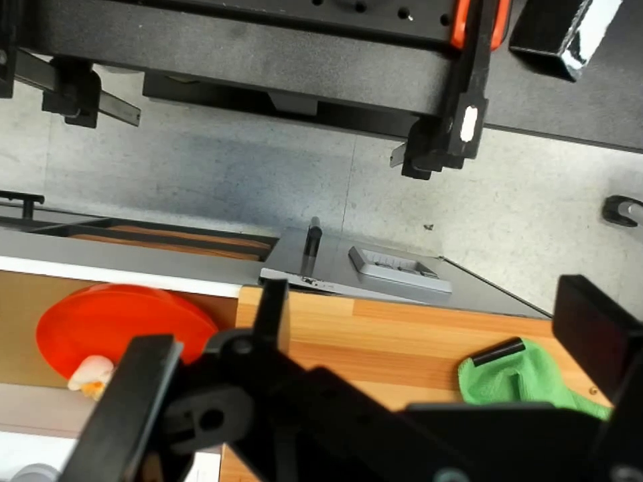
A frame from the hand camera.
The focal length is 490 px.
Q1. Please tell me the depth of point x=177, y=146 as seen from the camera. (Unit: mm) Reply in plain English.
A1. The camera sees point x=177, y=146 at a depth of 1074 millimetres.

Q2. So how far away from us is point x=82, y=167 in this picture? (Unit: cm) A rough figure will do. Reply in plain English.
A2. Relative to the camera, point x=82, y=167 sits at a depth of 109 centimetres.

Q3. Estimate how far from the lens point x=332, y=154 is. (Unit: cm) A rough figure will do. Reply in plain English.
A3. The distance from the camera to point x=332, y=154 is 106 centimetres.

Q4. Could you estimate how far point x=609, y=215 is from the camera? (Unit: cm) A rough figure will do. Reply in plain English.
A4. Relative to the camera, point x=609, y=215 sits at a depth of 100 centimetres.

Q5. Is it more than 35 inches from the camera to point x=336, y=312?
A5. No.

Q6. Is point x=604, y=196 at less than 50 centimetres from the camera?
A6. No.

